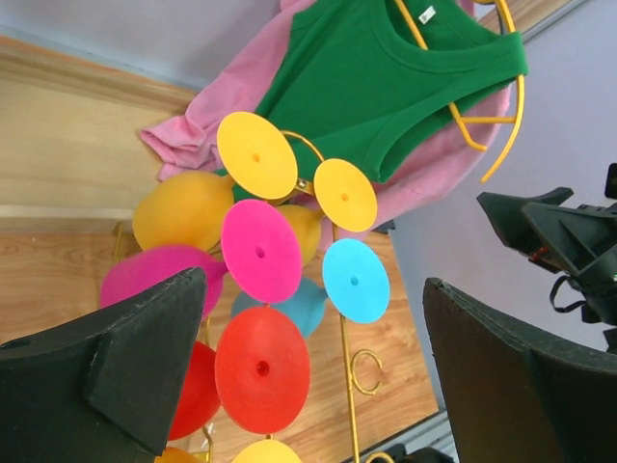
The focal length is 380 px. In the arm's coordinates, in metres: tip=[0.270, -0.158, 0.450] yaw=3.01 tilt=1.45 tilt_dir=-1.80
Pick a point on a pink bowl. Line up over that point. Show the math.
Pink bowl: at (136, 274)
Where the gripper would land: (86, 392)
Offset right in the image ~ -0.029 m (as if seen from straight overhead; perspective puts the point's pixel right of the landing spot)
Offset up in the image ~ 0.059 m
Image right, in the arm's axes = (cos(yaw), sin(yaw)) = (cos(3.01), sin(3.01)) = (-0.991, 0.131)
Image up, in the arm's axes = (-sin(yaw), cos(yaw)) = (-0.131, -0.991)
Move = offset right * image right + offset up * image up = -0.029 * (-0.991, 0.131) + 0.059 * (-0.131, -0.991) = (0.021, -0.062) m
New position = tip + move = (0.270, -0.158) + (0.021, -0.062) = (0.291, -0.220) m
Distance to move = sqrt(0.021**2 + (-0.062)**2) = 0.065 m
Lined up before the move (within 0.02 m)? 0.065 >= 0.02, so no
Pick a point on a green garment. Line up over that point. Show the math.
Green garment: at (357, 87)
Where the gripper would land: (86, 392)
Offset right in the image ~ 0.152 m
Offset up in the image ~ 0.359 m
Image right, in the arm's axes = (cos(yaw), sin(yaw)) = (cos(3.01), sin(3.01)) = (-0.991, 0.131)
Image up, in the arm's axes = (-sin(yaw), cos(yaw)) = (-0.131, -0.991)
Move = offset right * image right + offset up * image up = 0.152 * (-0.991, 0.131) + 0.359 * (-0.131, -0.991) = (-0.198, -0.336) m
New position = tip + move = (0.270, -0.158) + (-0.198, -0.336) = (0.072, -0.494) m
Distance to move = sqrt((-0.198)**2 + (-0.336)**2) = 0.390 m
Lined up before the move (within 0.02 m)? 0.390 >= 0.02, so no
